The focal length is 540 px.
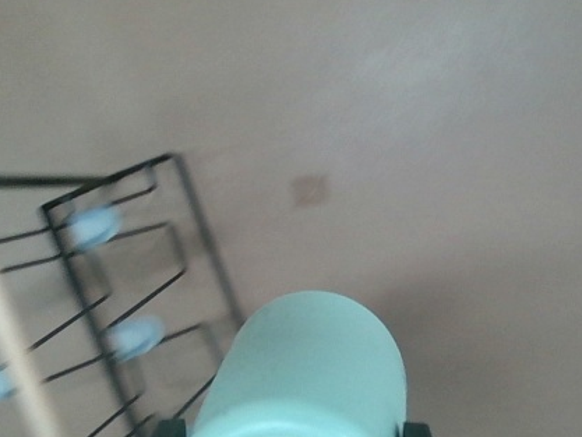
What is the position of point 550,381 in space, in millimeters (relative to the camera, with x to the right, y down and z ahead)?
(205, 129, 404)

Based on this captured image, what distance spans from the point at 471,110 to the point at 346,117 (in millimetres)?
94

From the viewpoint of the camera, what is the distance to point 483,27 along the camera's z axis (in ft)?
1.296

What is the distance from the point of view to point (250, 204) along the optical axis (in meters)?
0.442

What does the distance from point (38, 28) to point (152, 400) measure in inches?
12.84

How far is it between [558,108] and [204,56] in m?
0.274

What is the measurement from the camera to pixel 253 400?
13.0 centimetres

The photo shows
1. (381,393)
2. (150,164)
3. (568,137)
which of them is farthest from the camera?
(150,164)

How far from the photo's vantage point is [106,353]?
47.6 cm

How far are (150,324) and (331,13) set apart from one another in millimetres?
264

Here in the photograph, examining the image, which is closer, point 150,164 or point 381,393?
point 381,393

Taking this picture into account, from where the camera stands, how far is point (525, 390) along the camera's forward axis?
1.339 ft

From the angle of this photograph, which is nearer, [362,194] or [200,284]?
[362,194]

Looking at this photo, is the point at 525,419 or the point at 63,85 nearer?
the point at 525,419

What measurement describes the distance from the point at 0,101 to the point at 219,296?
0.815 feet

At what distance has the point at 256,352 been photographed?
16.0cm

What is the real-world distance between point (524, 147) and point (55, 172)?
0.382m

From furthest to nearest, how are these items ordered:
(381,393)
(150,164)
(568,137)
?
(150,164)
(568,137)
(381,393)

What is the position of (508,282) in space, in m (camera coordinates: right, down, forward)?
(0.169, 0.050, 0.405)

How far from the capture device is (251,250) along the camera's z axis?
17.52 inches

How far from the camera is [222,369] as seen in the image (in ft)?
0.539

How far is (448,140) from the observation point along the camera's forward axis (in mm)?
406

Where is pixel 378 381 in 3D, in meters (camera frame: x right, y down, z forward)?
(0.026, 0.048, 0.155)
